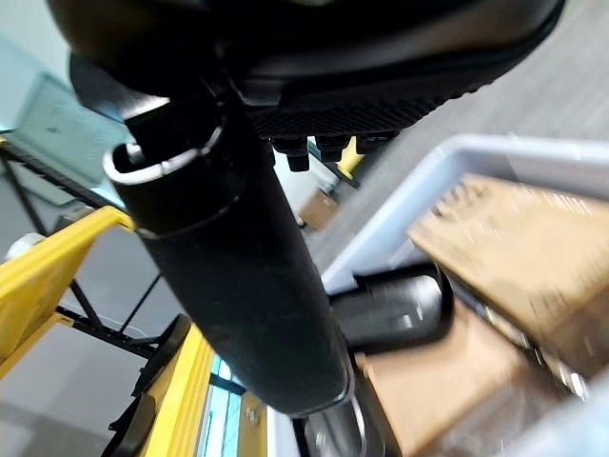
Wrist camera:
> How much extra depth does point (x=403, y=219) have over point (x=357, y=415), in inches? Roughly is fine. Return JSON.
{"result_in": 4}
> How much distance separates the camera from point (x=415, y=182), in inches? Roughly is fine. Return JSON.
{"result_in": 19}
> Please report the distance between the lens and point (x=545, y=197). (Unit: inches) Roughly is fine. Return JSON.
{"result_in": 13}
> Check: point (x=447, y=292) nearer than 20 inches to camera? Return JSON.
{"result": true}
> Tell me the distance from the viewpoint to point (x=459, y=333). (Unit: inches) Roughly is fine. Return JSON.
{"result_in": 14}
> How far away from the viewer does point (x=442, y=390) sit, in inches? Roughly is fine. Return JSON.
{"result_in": 13}
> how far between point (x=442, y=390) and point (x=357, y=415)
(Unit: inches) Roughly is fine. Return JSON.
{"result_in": 5}
